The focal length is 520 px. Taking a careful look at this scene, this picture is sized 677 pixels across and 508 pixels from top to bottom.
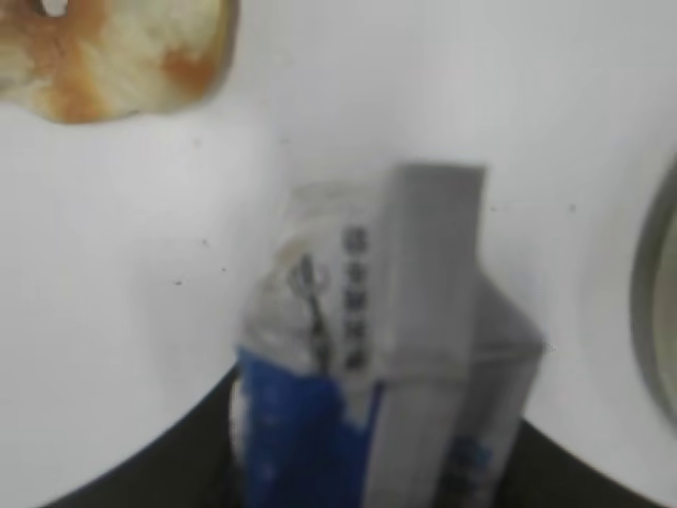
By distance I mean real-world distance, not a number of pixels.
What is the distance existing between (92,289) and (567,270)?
0.566ft

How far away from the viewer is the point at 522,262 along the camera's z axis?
19.6 centimetres

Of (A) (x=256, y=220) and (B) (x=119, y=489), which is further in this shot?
(A) (x=256, y=220)

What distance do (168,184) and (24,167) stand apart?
0.045 meters

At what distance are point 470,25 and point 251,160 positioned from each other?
85 millimetres

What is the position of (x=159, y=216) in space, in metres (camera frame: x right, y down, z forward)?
(-0.061, -0.007, 0.177)

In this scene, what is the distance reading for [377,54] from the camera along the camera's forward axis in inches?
6.78

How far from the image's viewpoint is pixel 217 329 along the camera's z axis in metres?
0.189

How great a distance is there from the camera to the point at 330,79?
0.173 m

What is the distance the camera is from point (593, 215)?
0.638 ft

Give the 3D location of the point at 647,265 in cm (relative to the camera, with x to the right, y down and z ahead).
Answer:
(11.3, 1.0, 19.3)

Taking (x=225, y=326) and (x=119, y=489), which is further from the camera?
(x=225, y=326)

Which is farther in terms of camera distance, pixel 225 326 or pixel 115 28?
pixel 225 326

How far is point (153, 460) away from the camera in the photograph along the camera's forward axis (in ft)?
0.235

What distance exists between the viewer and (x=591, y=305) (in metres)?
0.203

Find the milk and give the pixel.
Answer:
(381, 349)

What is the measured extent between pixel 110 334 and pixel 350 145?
0.108 metres

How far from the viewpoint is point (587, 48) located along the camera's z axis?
0.588 feet
